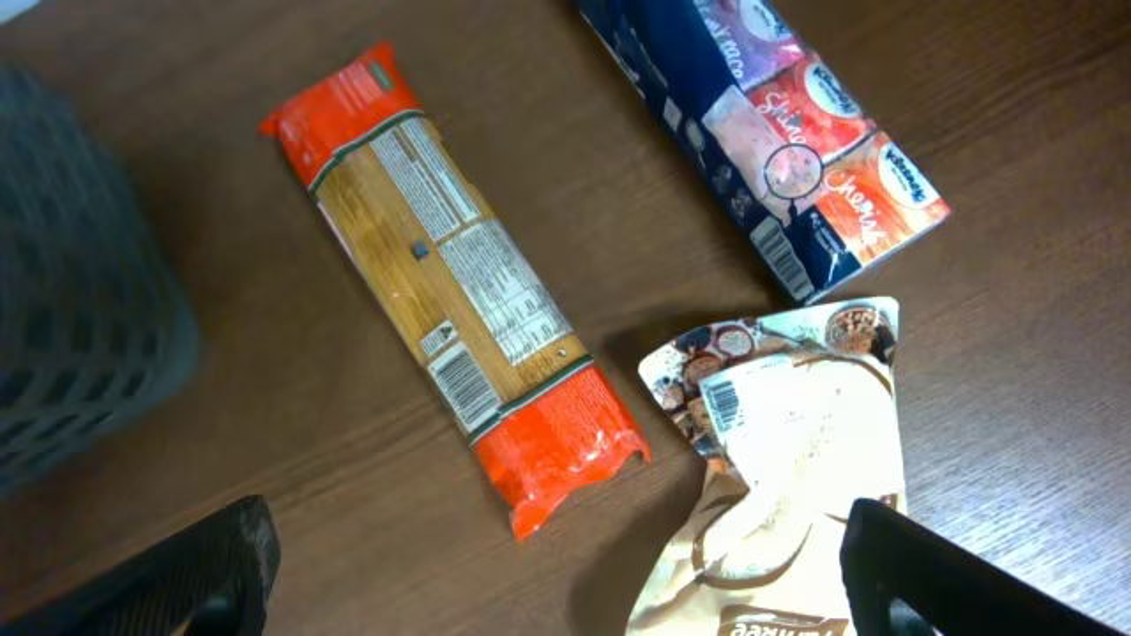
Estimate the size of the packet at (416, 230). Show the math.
Actual span ≈ 28.1 cm
Opposite edges: (322, 82), (579, 486)
Span in the image = √((579 − 322)² + (486 − 82)²) = 479 px
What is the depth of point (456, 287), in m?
0.32
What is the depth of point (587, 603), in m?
0.32
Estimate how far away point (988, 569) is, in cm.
6.9
